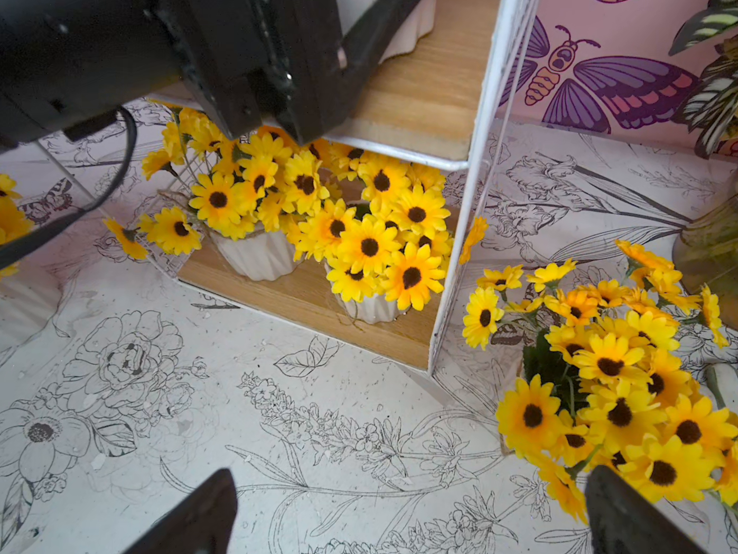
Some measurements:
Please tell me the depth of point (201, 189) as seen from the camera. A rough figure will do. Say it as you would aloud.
Twenty-seven centimetres.
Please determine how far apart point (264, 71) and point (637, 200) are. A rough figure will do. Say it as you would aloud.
Forty-seven centimetres.
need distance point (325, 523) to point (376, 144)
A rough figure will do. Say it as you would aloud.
Twenty-eight centimetres.
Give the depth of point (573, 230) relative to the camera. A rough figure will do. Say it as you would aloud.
Forty centimetres.
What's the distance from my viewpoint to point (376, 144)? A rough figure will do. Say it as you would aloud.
Fifteen centimetres.
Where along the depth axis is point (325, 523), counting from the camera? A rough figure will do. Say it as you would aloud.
Twenty-nine centimetres.
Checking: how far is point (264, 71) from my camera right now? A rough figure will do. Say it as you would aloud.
Twelve centimetres.
